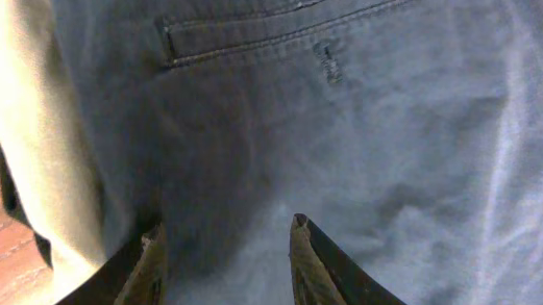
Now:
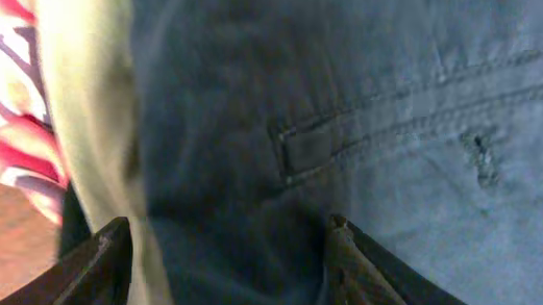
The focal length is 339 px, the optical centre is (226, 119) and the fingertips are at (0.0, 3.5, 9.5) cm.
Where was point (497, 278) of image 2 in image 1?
[343, 153]
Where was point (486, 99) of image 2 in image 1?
[331, 19]
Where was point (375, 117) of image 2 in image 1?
[251, 29]
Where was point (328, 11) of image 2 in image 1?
out of view
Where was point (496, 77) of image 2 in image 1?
[338, 2]
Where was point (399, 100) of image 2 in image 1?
[268, 19]
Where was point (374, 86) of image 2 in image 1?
[248, 7]
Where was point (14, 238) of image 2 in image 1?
out of view
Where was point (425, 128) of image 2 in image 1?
[289, 41]
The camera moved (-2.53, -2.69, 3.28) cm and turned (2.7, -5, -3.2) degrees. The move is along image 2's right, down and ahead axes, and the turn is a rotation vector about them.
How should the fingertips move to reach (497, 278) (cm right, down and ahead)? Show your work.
Same point in image 1: (343, 153)
Lens distortion: small
Without the rotation = (343, 153) rotated by (-2.7, 5, 3.2) degrees = (375, 178)
Disparity in x = 375 - 497 = -122 px
Pixels from centre = 375 - 226 = 149 px
Depth = (focal length * move right - pixels from centre * move ahead) / disparity = (339 * (-2.53) - 149 * 3.28) / (-122) = (-857.67 - 488.72) / (-122) = -1346.39 / (-122) = 11.0 cm
Right of the camera ≈ 8.9 cm
Down from the camera ≈ 5.3 cm
Offset = (right, down, depth) - fingertips = (8.9, 5.3, 11.0) - (0.0, 3.5, 9.5) = (8.9, 1.8, 1.5) cm
Would closing now pinch that exact spot? no
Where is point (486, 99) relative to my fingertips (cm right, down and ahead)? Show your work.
Same point in image 1: (331, 19)
Lens distortion: small
Without the rotation = (331, 19) rotated by (-2.7, 5, 3.2) degrees = (368, 40)
Disparity in x = 368 - 486 = -118 px
Pixels from centre = 368 - 226 = 142 px
Depth = (focal length * move right - pixels from centre * move ahead) / disparity = (339 * (-2.53) - 142 * 3.28) / (-118) = (-857.67 - 465.76) / (-118) = -1323.43 / (-118) = 11.2 cm
Right of the camera = (x - centre x) * depth / focal length = (486 - 226) * 11.2 / 339 = 8.6 cm
Down from the camera = (y - centre y) * depth / focal length = (99 - 119) * 11.2 / 339 = -0.7 cm
Offset = (right, down, depth) - fingertips = (8.6, -0.7, 11.2) - (0.0, 3.5, 9.5) = (8.6, -4.2, 1.7) cm
Would closing now pinch that exact spot? no
